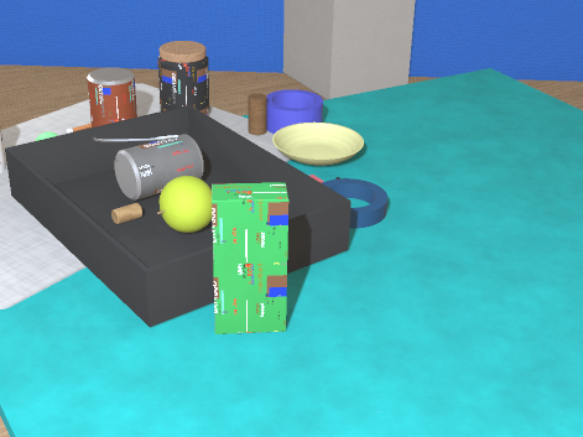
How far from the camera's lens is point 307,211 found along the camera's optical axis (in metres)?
1.26

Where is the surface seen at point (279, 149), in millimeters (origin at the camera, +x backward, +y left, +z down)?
(-1430, 19, -109)

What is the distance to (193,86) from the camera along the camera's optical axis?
155.0 cm

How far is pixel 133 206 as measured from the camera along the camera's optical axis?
4.141 ft

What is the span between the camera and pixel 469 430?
91.3 cm

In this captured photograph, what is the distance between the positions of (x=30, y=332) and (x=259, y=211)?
0.999 ft

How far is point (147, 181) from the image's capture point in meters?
1.29

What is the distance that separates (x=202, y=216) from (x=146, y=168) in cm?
13.4

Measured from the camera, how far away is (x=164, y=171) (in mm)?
1300

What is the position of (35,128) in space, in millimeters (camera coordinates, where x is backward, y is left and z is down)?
(-1546, 430, -152)

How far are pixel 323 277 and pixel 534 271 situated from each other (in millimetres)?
281

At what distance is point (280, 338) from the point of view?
3.428ft

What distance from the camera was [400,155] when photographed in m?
1.49

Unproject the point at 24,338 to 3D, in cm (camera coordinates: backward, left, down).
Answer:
(-103.8, 30.0, 13.5)

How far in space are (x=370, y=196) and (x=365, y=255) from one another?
0.15 meters

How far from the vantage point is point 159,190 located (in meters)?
1.31
